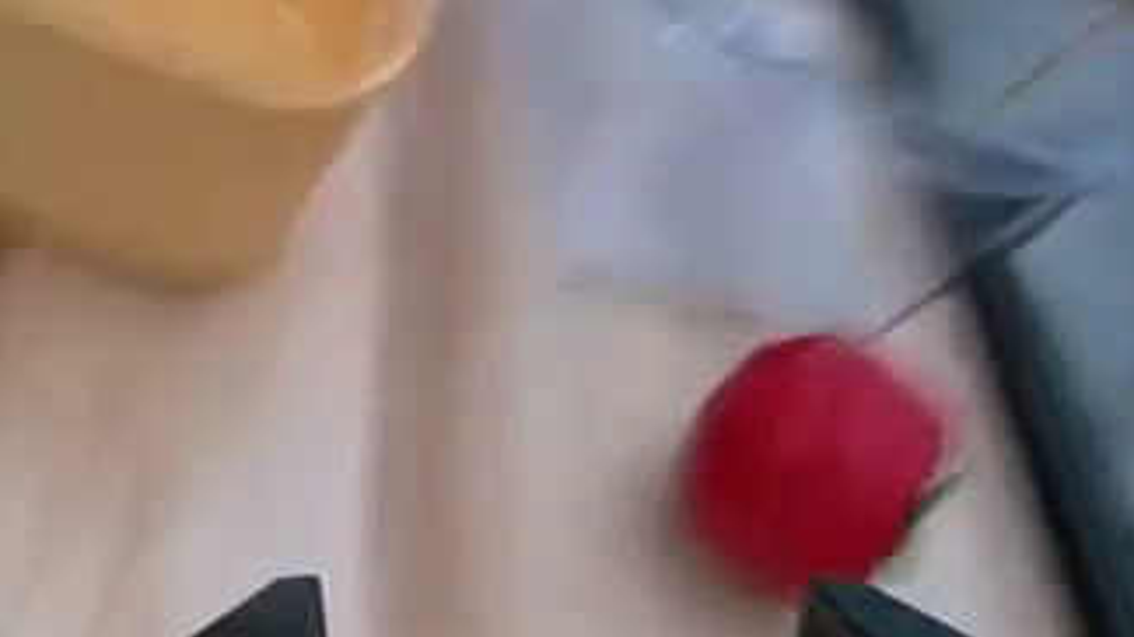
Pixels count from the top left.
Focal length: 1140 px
the red tomato breadth - 2.3in
the red tomato observed depth - 10.7in
